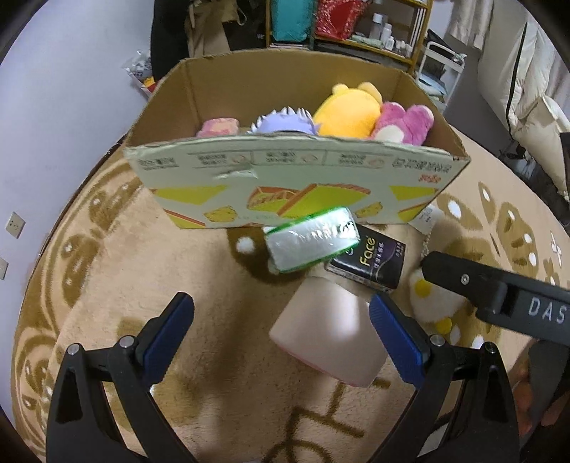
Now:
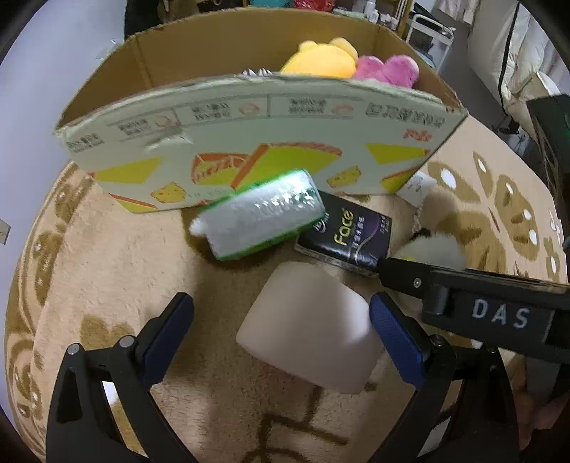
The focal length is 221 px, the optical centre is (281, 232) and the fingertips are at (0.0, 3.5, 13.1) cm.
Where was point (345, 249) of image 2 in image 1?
[367, 268]
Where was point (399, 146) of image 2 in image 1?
[415, 187]
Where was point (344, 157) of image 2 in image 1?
[371, 195]
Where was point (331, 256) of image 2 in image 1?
[356, 275]
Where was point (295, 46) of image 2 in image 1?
[329, 88]
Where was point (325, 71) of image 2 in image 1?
[357, 116]
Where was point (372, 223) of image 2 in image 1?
[390, 248]
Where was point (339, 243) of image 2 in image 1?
[364, 264]
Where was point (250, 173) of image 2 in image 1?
[297, 204]
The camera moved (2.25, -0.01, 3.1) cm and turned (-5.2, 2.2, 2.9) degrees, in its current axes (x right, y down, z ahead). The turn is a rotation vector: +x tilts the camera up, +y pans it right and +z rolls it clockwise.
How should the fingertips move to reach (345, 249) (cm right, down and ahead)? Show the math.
Match in image 1: (367, 268)
Lens distortion: too large to triangulate
Estimated depth ~ 13.8 cm
Right of the camera = (x - centre x) * depth / focal length = (345 - 281) * 13.8 / 221 = 4.0 cm
Down from the camera = (y - centre y) * depth / focal length = (249 - 232) * 13.8 / 221 = 1.1 cm
From the fingertips = (right, down, depth) - fingertips = (4.0, 1.1, 13.8) - (0.0, 3.5, 13.1) = (4.0, -2.4, 0.7) cm
Between the fingers? no
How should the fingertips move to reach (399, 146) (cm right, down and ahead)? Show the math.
Match in image 1: (415, 187)
Lens distortion: too large to triangulate
Estimated depth ~ 11.5 cm
Right of the camera ~ 7.3 cm
Down from the camera ~ -5.3 cm
From the fingertips = (right, down, depth) - fingertips = (7.3, -5.3, 11.5) - (0.0, 3.5, 13.1) = (7.3, -8.8, -1.6) cm
Between the fingers? no
